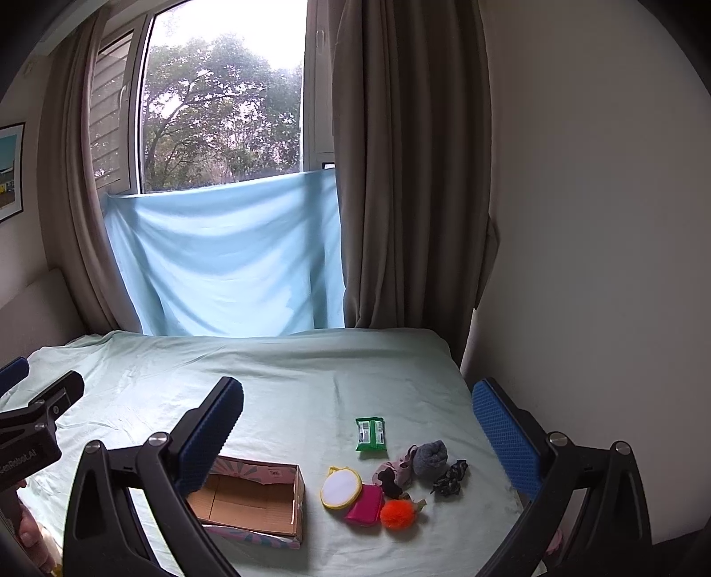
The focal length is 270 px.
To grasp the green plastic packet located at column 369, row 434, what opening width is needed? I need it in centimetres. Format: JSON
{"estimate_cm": 7}
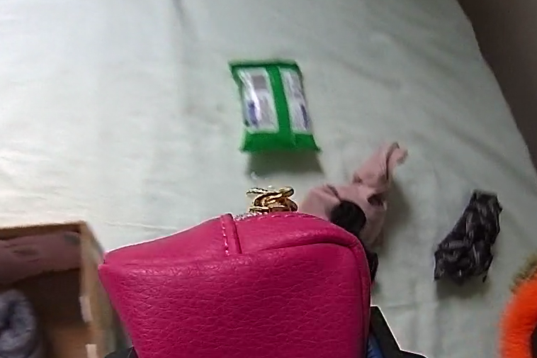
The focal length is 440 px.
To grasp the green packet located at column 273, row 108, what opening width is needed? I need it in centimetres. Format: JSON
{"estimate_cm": 7}
